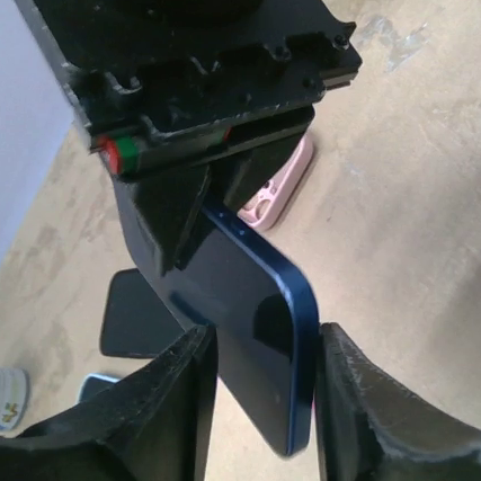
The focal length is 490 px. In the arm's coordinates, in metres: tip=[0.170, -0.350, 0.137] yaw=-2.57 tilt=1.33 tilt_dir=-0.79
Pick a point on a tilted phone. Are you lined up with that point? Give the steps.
Tilted phone: at (259, 303)
Where the gripper would land if lowered straight down: (266, 333)
Offset right in the picture: about 0.010 m
Offset up in the picture: about 0.004 m
Picture right, in the arm's axes = (cos(yaw), sin(yaw)) = (cos(-2.57), sin(-2.57)) = (-0.841, -0.541)
Picture up, in the arm's axes = (-sin(yaw), cos(yaw)) = (0.541, -0.841)
Move = offset right * picture right + offset up * picture up = 0.010 * (-0.841, -0.541) + 0.004 * (0.541, -0.841) = (-0.006, -0.009) m
New position = tip + move = (0.170, -0.350) + (-0.006, -0.009) = (0.164, -0.359) m
Length of the move = sqrt((-0.006)^2 + (-0.009)^2) = 0.011 m
Lined up (within 0.02 m)? 0.011 < 0.02, so yes
